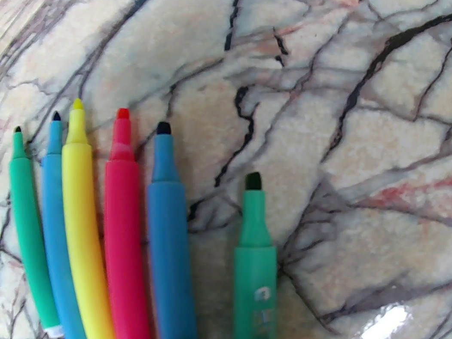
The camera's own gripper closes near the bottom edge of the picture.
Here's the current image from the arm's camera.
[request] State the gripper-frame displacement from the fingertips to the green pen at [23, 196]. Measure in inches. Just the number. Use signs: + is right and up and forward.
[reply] -4.8, +1.1, +1.8
